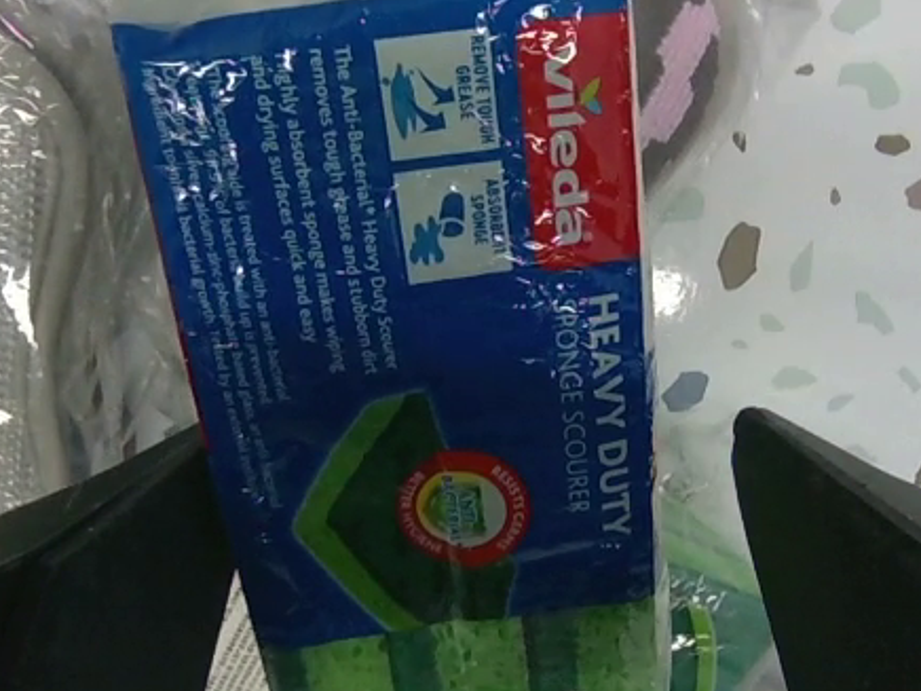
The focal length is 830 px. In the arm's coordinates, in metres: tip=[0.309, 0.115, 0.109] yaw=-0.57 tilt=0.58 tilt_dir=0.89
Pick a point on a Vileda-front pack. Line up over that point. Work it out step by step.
Vileda-front pack: pixel (379, 72)
Going straight down, the gripper lands at: (492, 429)
Offset right in the image ≈ -0.016 m
Offset up in the image ≈ 0.061 m
Image right, in the arm's axes = (cos(yaw), sin(yaw)) = (cos(-0.57), sin(-0.57)) = (0.842, -0.540)
Image up, in the arm's axes = (-sin(yaw), cos(yaw)) = (0.540, 0.842)
Move = offset right · image right + offset up · image up = -0.016 · (0.842, -0.540) + 0.061 · (0.540, 0.842) = (0.019, 0.060) m
Goal = tip + move = (0.309, 0.115) + (0.019, 0.060) = (0.328, 0.175) m
Length of the move = √(0.019² + 0.060²) = 0.063 m
Already lined up (within 0.02 m)? 0.063 ≥ 0.02, so no
